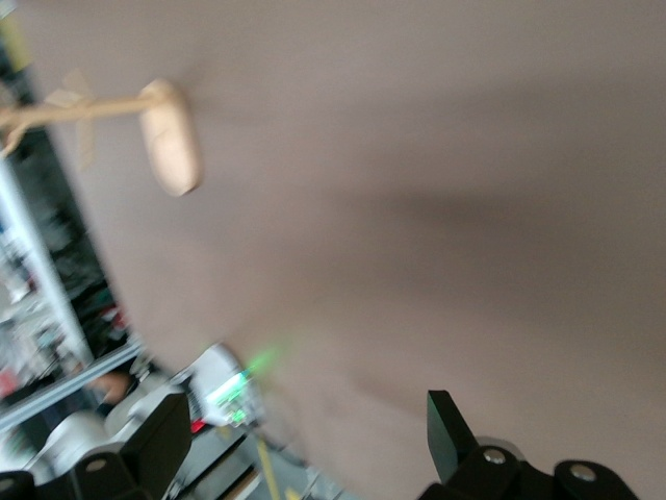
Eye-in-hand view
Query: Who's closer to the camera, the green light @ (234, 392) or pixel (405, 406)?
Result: Pixel (405, 406)
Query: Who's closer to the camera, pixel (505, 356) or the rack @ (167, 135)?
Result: Pixel (505, 356)
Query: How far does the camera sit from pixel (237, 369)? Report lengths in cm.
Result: 102.4 centimetres
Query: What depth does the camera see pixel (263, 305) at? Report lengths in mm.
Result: 839 millimetres
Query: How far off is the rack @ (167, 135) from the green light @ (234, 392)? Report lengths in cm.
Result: 61.8 centimetres
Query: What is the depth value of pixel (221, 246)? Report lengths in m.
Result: 0.861 metres
